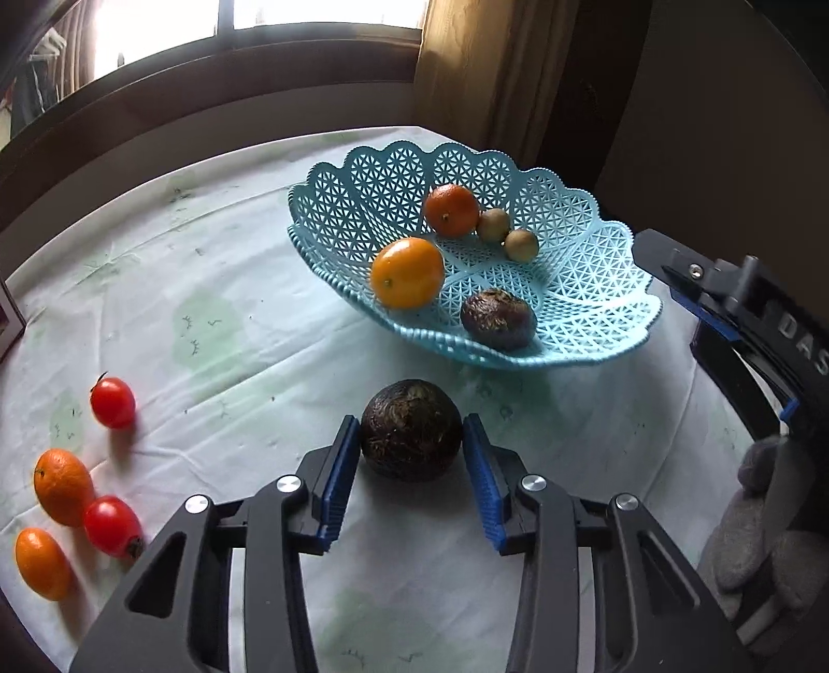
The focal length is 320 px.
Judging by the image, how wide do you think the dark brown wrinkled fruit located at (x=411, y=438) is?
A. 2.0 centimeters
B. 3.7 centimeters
B
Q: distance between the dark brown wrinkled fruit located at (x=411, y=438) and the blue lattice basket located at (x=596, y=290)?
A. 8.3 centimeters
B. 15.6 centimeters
B
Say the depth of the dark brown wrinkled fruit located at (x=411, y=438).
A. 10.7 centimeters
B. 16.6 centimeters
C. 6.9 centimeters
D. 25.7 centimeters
A
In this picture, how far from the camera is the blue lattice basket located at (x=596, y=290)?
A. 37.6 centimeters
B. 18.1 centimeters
B
